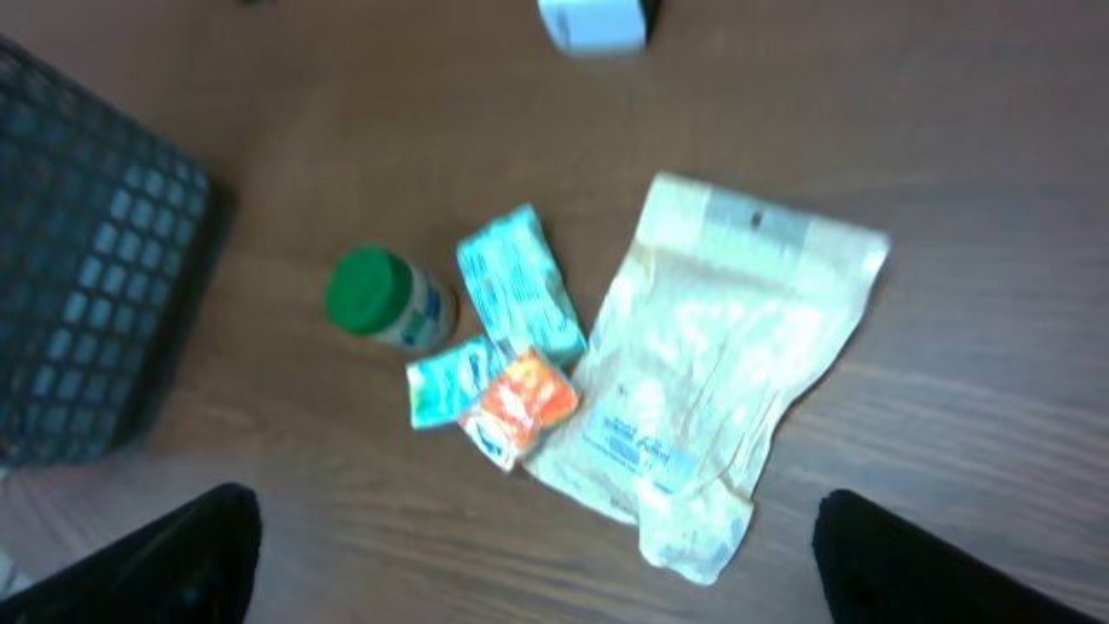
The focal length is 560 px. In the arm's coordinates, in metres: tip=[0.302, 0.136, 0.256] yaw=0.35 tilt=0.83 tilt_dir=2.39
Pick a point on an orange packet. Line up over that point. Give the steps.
Orange packet: pixel (529, 399)
Going straight down, the gripper lands at: (756, 490)
Error right in the picture ≈ -0.132 m
Error up in the picture ≈ 0.056 m
Picture right, in the arm's axes = (cos(yaw), sin(yaw)) = (cos(0.35), sin(0.35)) = (0.939, 0.343)
Picture up, in the arm's axes = (-sin(yaw), cos(yaw)) = (-0.343, 0.939)
Move = error right × picture right + error up × picture up = -0.132 × (0.939, 0.343) + 0.056 × (-0.343, 0.939) = (-0.143, 0.007) m
Goal = tip + move = (0.302, 0.136) + (-0.143, 0.007) = (0.159, 0.143) m
Length of the move = √((-0.143)² + 0.007²) = 0.143 m
Already lined up (within 0.02 m)? 0.143 ≥ 0.02, so no
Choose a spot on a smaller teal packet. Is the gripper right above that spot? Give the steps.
Smaller teal packet: pixel (456, 373)
Going straight down, the gripper lands at: (756, 490)
Error right in the picture ≈ -0.204 m
Error up in the picture ≈ 0.080 m
Picture right, in the arm's axes = (cos(yaw), sin(yaw)) = (cos(0.35), sin(0.35)) = (0.939, 0.343)
Picture up, in the arm's axes = (-sin(yaw), cos(yaw)) = (-0.343, 0.939)
Move = error right × picture right + error up × picture up = -0.204 × (0.939, 0.343) + 0.080 × (-0.343, 0.939) = (-0.219, 0.005) m
Goal = tip + move = (0.302, 0.136) + (-0.219, 0.005) = (0.083, 0.141) m
Length of the move = √((-0.219)² + 0.005²) = 0.219 m
Lined up (within 0.02 m)? 0.219 ≥ 0.02, so no
